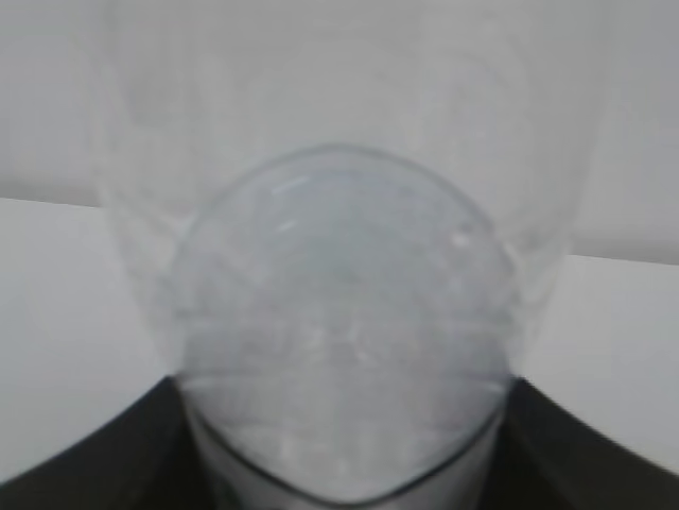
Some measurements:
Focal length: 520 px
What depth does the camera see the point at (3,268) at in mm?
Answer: Around 318 mm.
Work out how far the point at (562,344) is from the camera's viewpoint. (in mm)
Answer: Around 290 mm.
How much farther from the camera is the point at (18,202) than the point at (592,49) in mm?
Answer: Around 77 mm.
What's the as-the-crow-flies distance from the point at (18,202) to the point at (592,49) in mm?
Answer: Around 383 mm.
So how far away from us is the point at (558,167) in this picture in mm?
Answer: Around 337 mm.
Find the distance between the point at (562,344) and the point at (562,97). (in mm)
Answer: Around 144 mm.
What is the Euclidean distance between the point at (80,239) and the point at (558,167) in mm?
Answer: Around 313 mm.
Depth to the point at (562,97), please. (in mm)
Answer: Around 311 mm.
